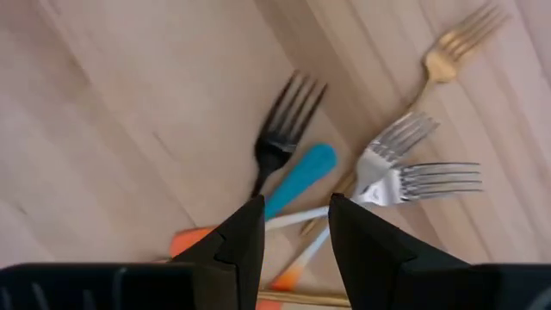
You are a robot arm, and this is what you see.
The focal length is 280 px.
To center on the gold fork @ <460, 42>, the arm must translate right.
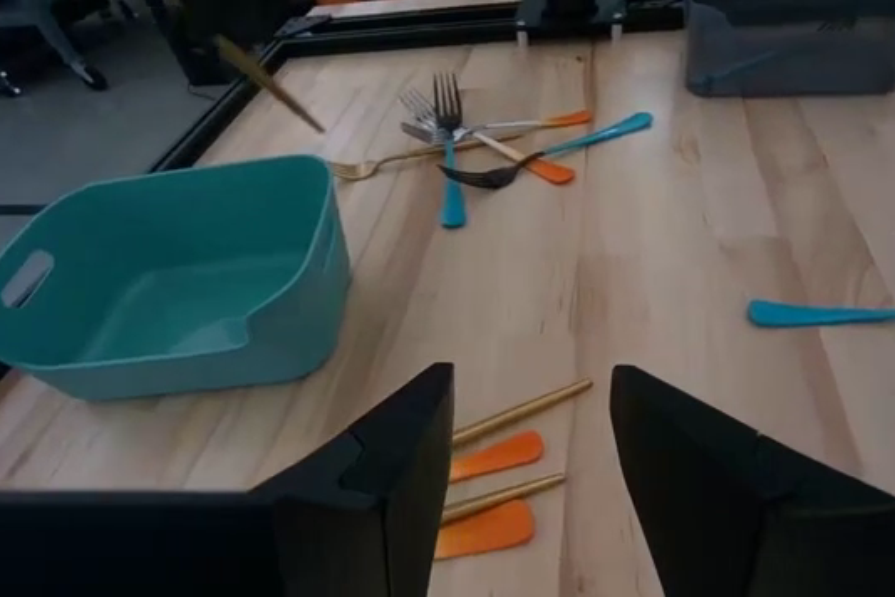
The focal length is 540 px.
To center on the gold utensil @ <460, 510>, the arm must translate left.
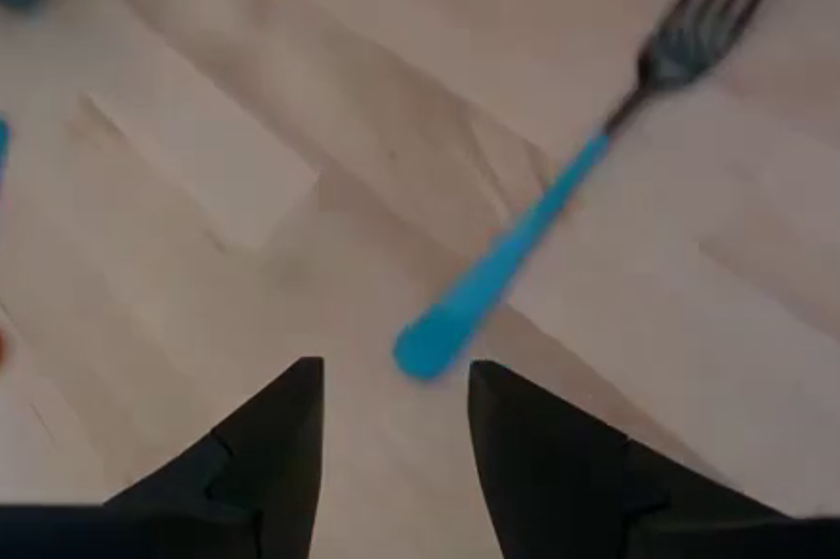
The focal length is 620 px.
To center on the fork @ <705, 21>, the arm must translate right.
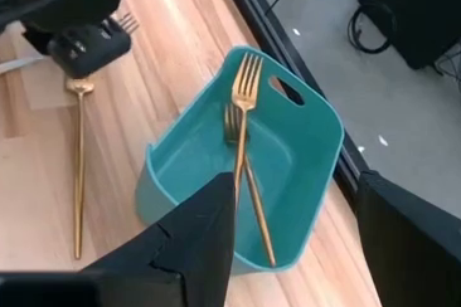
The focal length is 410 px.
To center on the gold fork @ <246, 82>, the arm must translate left.
